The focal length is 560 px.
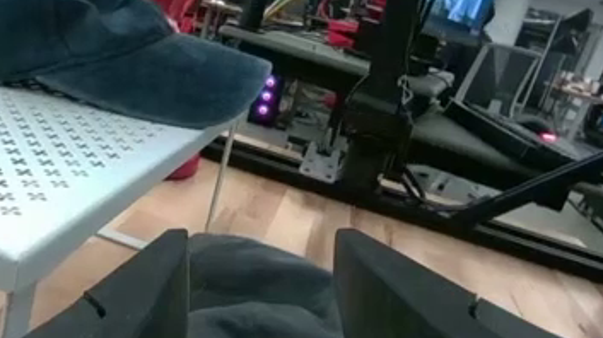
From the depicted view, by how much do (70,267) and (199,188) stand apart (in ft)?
0.742

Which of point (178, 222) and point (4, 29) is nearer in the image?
point (4, 29)

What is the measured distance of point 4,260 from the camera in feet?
0.492

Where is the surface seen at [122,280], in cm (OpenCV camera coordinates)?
(-2.6, 1.6, 7.7)

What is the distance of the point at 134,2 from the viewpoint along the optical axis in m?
0.337

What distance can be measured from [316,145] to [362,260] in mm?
685

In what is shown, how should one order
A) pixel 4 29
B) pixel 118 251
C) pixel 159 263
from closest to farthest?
pixel 159 263 < pixel 4 29 < pixel 118 251

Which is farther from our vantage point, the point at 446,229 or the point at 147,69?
the point at 446,229

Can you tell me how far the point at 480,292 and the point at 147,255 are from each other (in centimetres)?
54.3

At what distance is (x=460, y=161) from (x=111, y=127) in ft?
2.069

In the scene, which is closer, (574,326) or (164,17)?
(164,17)

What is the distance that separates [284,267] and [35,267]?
11.74 inches

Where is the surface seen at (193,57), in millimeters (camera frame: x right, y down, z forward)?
(-68, -70, 340)

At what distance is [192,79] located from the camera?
333mm

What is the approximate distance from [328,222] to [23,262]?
1.630 feet

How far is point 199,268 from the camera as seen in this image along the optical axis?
1.421ft

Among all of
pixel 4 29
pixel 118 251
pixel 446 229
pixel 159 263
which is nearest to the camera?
pixel 159 263

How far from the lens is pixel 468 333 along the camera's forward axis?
6.9cm

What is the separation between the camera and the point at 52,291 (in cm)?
37.6

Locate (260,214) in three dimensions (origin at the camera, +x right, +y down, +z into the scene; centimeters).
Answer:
(-4.7, 4.9, 60.8)

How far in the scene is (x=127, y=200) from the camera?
21.9cm

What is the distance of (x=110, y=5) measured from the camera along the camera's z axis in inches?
13.01

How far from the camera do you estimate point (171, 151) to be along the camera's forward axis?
27.1 cm
